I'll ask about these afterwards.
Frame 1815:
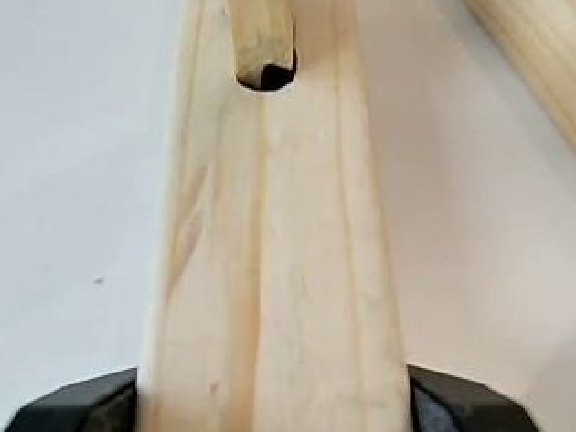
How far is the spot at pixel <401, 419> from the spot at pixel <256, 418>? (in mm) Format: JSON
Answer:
{"answer_mm": 20}
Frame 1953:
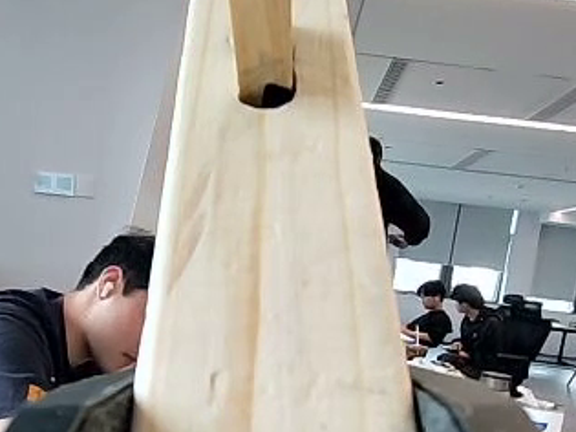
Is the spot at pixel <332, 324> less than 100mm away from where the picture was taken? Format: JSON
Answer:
{"answer": true}
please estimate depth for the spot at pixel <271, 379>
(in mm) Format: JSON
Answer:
{"answer_mm": 79}
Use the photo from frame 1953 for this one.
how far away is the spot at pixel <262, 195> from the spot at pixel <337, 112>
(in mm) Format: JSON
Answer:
{"answer_mm": 25}
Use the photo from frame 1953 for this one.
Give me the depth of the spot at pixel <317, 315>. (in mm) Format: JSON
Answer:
{"answer_mm": 86}
